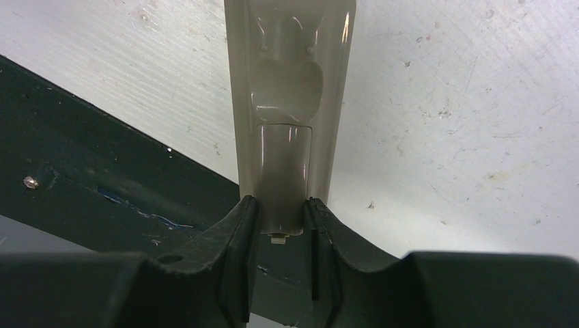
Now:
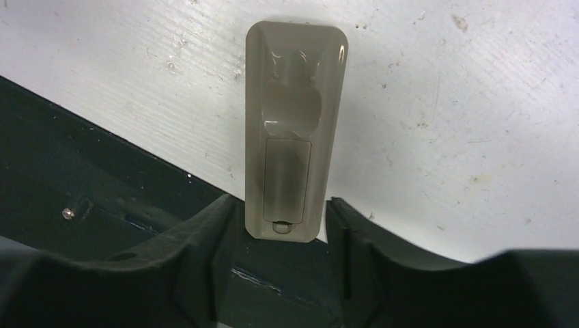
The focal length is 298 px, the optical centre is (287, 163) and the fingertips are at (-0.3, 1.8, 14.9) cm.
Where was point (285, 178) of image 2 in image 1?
[279, 166]
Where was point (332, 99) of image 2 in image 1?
[336, 76]
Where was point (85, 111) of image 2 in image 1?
[38, 66]
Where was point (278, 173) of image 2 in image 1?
[271, 160]
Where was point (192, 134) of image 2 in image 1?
[172, 104]
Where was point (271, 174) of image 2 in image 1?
[266, 162]
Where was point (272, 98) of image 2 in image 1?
[262, 77]
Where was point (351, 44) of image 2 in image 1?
[375, 7]
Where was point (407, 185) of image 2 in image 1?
[416, 177]
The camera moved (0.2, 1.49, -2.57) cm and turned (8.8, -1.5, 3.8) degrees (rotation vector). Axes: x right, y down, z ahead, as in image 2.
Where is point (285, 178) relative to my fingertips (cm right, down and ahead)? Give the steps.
In image 1: (279, 166)
Lens distortion: small
Corrected for the turn = (279, 166) rotated by (-8.8, 1.5, -3.8) degrees = (289, 212)
Shift in y = 212 - 178 = 34 px
Pixels from centre = 212 - 163 = 49 px
Depth = (focal length * move down - pixels from centre * move ahead) / shift = (298 * 1.49 - 49 * (-2.57)) / 34 = (444.02 - (-125.93)) / 34 = 569.95 / 34 = 16.8 cm
Right of the camera = (x - centre x) * depth / focal length = (285 - 287) * 16.8 / 298 = -0.1 cm
Down from the camera = (y - centre y) * depth / focal length = (178 - 163) * 16.8 / 298 = 0.8 cm
From the fingertips = (right, down, depth) - fingertips = (-0.1, 0.8, 16.8) - (-0.3, 1.8, 14.9) = (0.2, -1.0, 1.9) cm
Would closing now pinch that exact spot? no
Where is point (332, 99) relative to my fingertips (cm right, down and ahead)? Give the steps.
In image 1: (336, 76)
Lens distortion: small
Corrected for the turn = (336, 76) rotated by (-8.8, 1.5, -3.8) degrees = (338, 120)
Shift in y = 120 - 99 = 21 px
Pixels from centre = 120 - 163 = -43 px
Depth = (focal length * move down - pixels from centre * move ahead) / shift = (298 * 1.49 - (-43) * (-2.57)) / 21 = (444.02 - 110.51) / 21 = 333.51 / 21 = 15.9 cm
Right of the camera = (x - centre x) * depth / focal length = (332 - 287) * 15.9 / 298 = 2.4 cm
Down from the camera = (y - centre y) * depth / focal length = (99 - 163) * 15.9 / 298 = -3.4 cm
From the fingertips = (right, down, depth) - fingertips = (2.4, -3.4, 15.9) - (-0.3, 1.8, 14.9) = (2.7, -5.2, 1.0) cm
Would closing now pinch that exact spot? no
